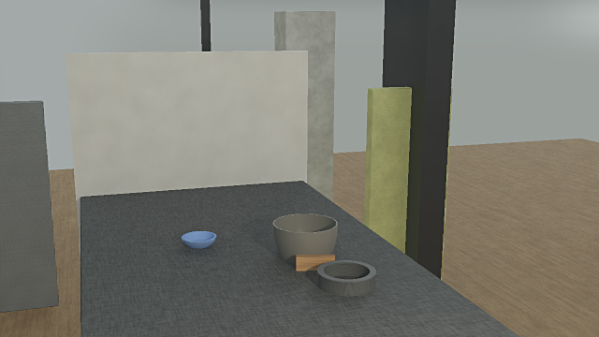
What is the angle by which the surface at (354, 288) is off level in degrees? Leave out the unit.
90

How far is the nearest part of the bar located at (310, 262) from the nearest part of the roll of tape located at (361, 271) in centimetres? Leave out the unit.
1.5

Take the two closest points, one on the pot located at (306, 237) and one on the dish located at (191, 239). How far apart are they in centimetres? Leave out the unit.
12.1

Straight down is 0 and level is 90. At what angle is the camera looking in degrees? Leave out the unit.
77

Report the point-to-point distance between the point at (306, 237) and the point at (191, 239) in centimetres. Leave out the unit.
26.1

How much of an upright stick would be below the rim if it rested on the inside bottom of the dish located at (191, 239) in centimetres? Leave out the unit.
1.3

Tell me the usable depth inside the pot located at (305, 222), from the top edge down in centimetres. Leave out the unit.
5.9

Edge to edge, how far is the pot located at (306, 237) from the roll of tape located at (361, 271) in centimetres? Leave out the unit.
4.9

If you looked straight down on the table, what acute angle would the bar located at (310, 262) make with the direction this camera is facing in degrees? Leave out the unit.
88

